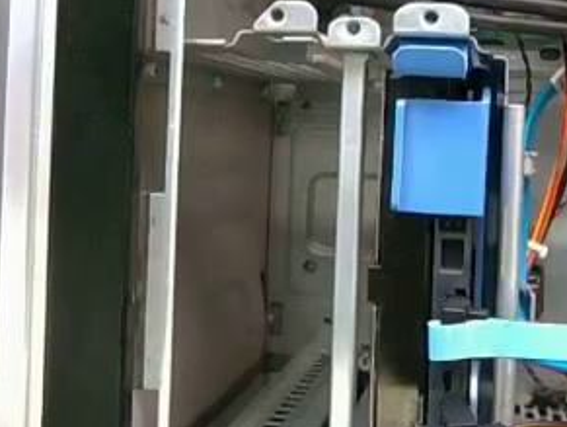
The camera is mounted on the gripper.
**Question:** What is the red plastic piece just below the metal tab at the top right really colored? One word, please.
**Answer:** Blue

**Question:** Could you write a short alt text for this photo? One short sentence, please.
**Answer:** The inside of an open machine with metal brackets, an empty bay and some colored cables.

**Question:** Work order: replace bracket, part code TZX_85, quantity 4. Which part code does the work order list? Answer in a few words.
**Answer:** TZX_85

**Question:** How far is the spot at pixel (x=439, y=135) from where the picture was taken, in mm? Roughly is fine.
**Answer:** 173mm

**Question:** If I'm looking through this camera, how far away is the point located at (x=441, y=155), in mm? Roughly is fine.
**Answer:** 174mm

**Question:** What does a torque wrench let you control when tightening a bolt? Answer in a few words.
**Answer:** How tightly it is turned

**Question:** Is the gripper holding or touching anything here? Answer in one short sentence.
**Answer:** No gripper can be made out in the photo, so nothing is seen being held or touched.

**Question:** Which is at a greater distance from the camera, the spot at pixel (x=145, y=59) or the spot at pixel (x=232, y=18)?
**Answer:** the spot at pixel (x=232, y=18)

